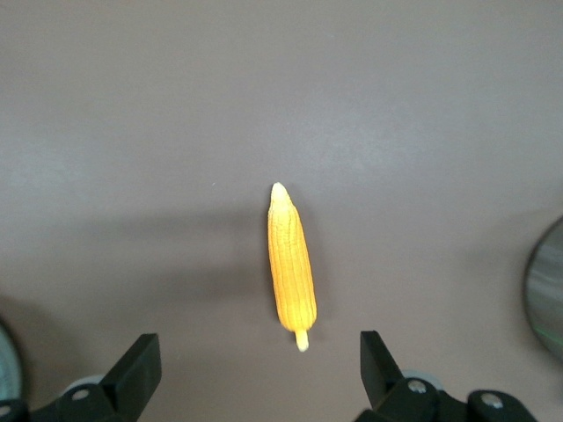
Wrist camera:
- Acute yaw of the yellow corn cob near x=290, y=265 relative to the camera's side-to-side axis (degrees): 82
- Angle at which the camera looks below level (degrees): 84
